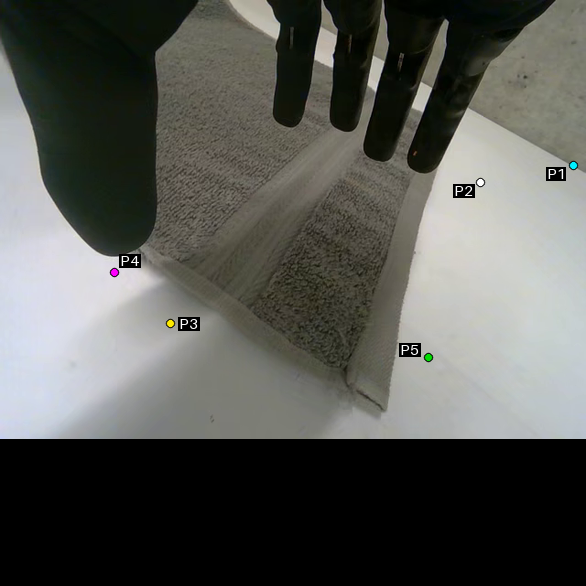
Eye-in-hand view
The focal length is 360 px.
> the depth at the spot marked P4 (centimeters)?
~17 cm.
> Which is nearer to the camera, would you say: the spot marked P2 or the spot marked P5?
The spot marked P5.
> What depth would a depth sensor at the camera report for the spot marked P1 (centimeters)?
~55 cm.
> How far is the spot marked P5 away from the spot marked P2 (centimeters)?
~24 cm.
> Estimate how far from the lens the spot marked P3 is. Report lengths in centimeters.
~16 cm.
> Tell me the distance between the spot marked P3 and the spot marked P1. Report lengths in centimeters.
~64 cm.
